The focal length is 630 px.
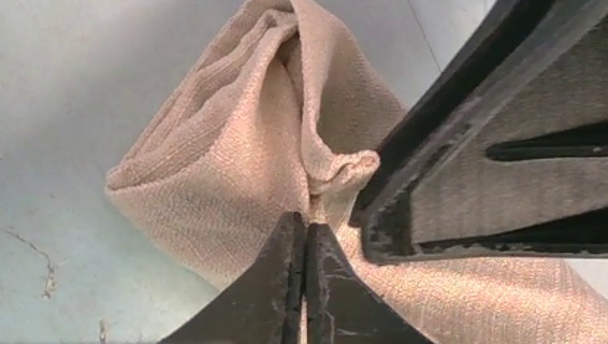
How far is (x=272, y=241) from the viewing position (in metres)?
0.13

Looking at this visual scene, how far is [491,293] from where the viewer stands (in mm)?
204

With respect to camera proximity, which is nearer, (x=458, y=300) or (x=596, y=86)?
(x=596, y=86)

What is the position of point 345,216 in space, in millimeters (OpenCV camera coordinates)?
(10, 11, 154)

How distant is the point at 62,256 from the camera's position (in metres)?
0.16

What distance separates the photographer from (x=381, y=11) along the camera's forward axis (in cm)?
22.6

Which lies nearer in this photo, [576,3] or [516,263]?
[576,3]

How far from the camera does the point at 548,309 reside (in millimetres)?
211

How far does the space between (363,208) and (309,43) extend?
4.3 cm

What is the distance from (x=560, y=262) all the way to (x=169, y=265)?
0.14 meters

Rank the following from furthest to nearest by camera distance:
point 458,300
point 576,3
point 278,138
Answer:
1. point 458,300
2. point 278,138
3. point 576,3

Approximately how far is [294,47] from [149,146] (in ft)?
0.15

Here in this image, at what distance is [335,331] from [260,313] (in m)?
0.01

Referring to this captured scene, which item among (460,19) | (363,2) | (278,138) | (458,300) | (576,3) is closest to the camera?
(576,3)

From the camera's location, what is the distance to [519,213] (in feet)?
0.47

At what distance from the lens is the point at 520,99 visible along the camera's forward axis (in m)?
0.14

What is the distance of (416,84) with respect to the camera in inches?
9.11

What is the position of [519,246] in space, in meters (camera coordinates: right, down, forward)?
(0.049, 0.017, 0.142)

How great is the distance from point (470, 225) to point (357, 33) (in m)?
0.10

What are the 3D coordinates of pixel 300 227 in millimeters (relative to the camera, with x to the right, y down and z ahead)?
(-1, 12, 140)

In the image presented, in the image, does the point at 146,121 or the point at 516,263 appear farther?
the point at 516,263

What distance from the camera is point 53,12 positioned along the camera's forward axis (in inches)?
6.42

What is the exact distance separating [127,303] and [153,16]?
0.259 ft
